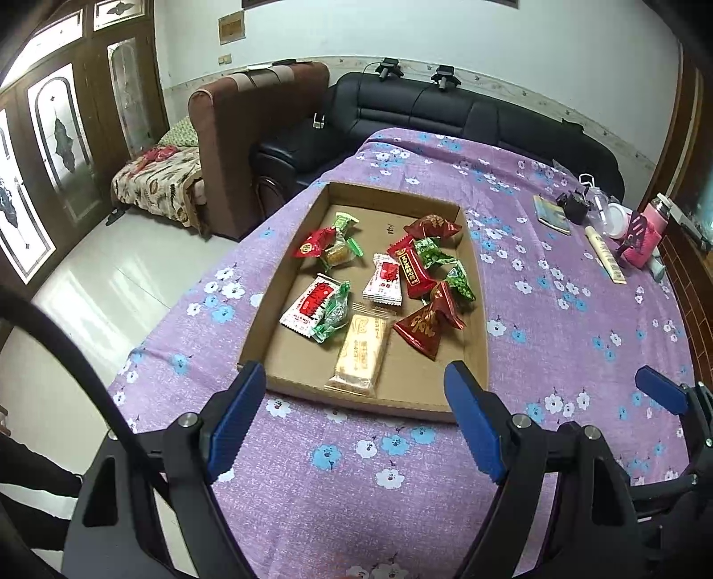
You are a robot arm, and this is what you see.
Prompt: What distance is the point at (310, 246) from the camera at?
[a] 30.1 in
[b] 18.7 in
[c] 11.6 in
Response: c

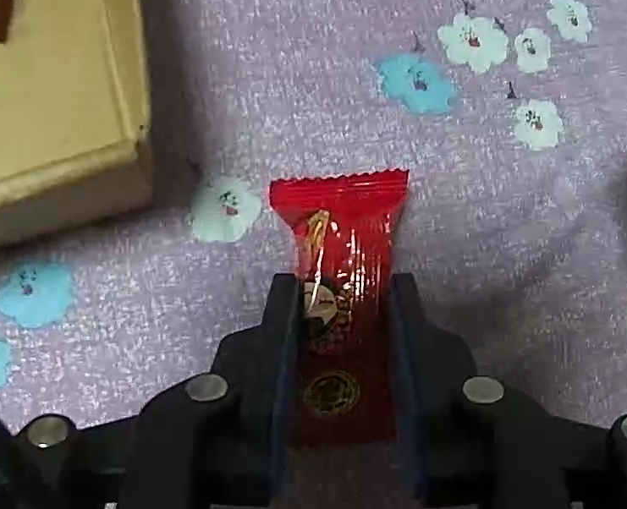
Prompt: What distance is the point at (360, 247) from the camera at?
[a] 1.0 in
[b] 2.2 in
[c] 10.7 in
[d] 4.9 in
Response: d

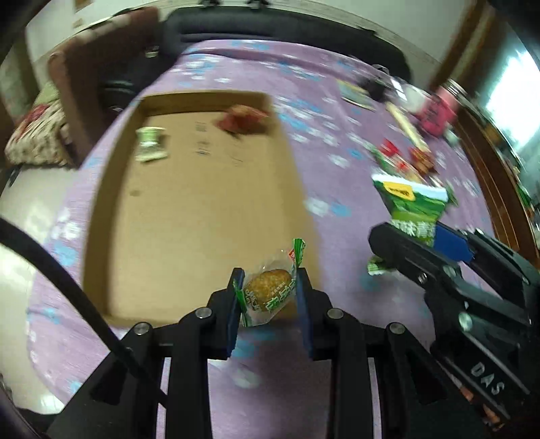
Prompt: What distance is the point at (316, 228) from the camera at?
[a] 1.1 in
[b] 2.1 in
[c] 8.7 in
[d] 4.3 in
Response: c

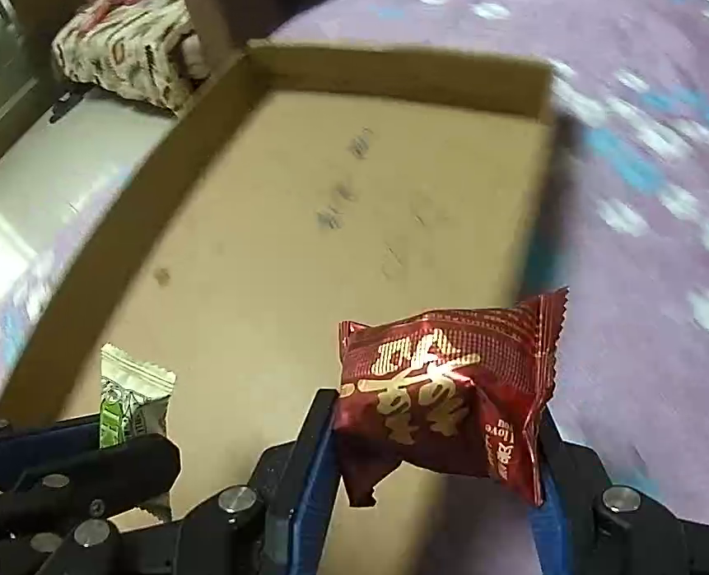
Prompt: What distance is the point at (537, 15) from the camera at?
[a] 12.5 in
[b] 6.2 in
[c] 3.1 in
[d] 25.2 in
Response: a

